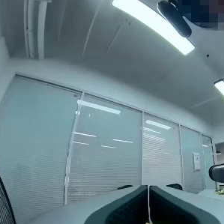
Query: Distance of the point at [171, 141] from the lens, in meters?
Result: ~2.11 metres
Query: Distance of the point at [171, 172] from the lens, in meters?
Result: ~1.79 metres
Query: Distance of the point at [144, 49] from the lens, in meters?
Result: ~2.18 metres
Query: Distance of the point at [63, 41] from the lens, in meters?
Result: ~2.07 metres
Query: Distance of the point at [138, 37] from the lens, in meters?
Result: ~2.00 metres
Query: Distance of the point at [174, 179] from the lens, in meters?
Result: ~1.75 metres
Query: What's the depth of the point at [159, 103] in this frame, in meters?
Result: ~2.41 metres
